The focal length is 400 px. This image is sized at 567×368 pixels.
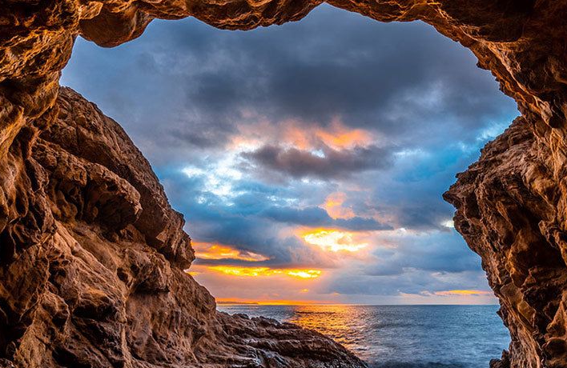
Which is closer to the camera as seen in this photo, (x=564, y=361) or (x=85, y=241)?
(x=564, y=361)

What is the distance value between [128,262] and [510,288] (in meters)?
10.9

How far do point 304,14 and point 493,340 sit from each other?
52.0 meters

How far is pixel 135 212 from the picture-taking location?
13149 millimetres

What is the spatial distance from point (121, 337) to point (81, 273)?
1826 mm

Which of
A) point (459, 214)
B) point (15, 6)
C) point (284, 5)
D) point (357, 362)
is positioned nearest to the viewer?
point (15, 6)

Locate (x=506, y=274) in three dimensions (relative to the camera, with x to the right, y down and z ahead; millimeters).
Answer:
(6139, 2502, 10517)

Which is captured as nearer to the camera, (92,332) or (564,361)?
(564,361)

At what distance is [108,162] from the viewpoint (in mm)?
13527

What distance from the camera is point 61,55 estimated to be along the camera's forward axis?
6.09m

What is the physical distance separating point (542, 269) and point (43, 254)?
10.3m

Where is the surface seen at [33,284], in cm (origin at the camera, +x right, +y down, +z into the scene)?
(-436, 178, 728)

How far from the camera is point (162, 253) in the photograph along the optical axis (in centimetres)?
1538

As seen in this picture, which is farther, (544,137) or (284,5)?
(544,137)

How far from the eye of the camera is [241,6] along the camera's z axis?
238 inches

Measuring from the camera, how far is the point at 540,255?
860 cm

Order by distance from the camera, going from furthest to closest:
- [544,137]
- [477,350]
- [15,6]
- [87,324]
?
[477,350] → [87,324] → [544,137] → [15,6]

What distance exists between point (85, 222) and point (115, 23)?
26.2 feet

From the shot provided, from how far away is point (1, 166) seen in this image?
687cm

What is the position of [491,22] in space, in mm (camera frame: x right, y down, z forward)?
(3144, -2436, 6010)

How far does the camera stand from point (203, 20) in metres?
6.42

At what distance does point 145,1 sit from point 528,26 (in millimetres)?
5541

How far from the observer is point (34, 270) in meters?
7.43
